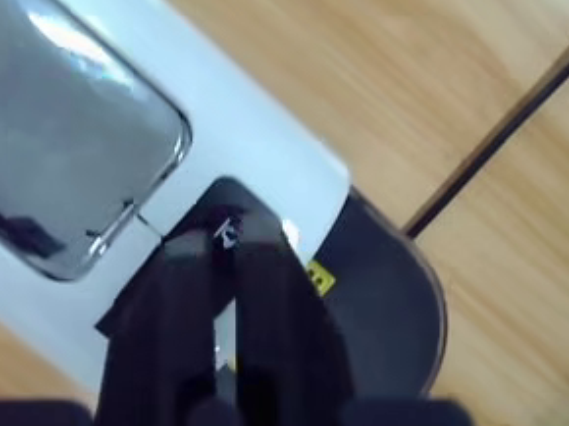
(1) the depth at pixel column 12, row 267?
Solution: 13.0 cm.
(2) the depth at pixel column 256, row 93?
Solution: 15.5 cm.
(3) the depth at pixel column 562, row 152?
Solution: 39.7 cm.
(4) the depth at pixel column 334, row 126?
Solution: 36.9 cm.
(5) the depth at pixel column 181, row 75?
Solution: 14.0 cm.
(6) the depth at pixel column 44, row 120?
Solution: 12.8 cm.
(7) Calculate the distance from pixel column 562, row 152 to pixel column 44, row 120.
Solution: 35.3 cm.
